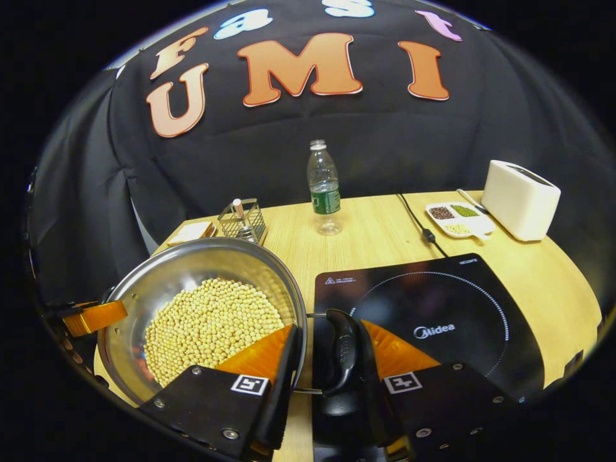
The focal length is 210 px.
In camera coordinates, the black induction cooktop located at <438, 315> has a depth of 180 millimeters.
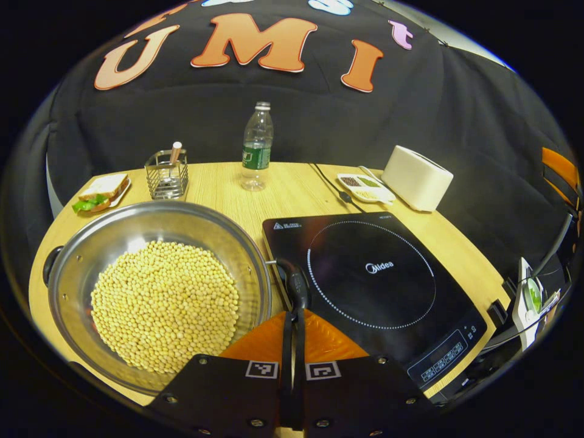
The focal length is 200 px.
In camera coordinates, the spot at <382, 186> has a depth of 548 millimeters.
